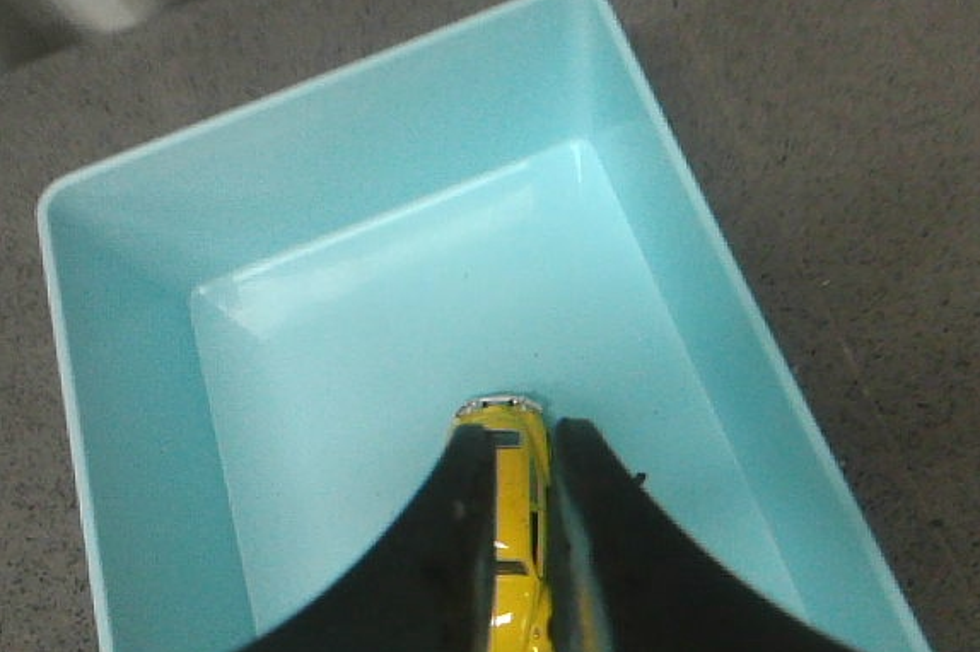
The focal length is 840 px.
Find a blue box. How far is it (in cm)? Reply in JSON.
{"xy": [267, 275], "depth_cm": 41.1}
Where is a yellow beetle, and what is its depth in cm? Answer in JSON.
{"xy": [521, 473], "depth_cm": 31.4}
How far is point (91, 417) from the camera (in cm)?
29.1
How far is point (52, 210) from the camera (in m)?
0.317
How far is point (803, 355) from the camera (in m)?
0.371
